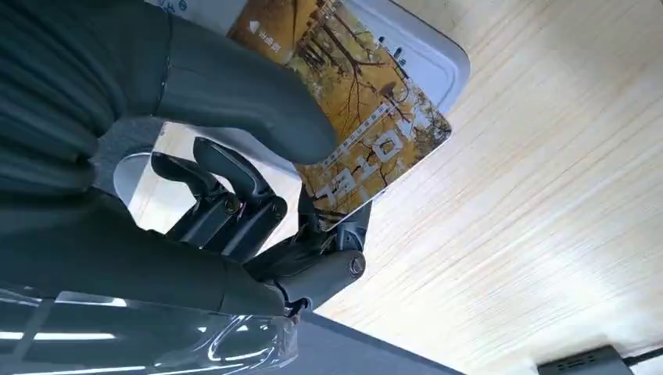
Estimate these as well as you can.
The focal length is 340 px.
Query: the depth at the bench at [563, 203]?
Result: 20.3cm
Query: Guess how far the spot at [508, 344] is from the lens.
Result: 31.5cm
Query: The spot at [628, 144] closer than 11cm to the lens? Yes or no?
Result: no
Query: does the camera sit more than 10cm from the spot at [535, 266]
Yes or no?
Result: yes
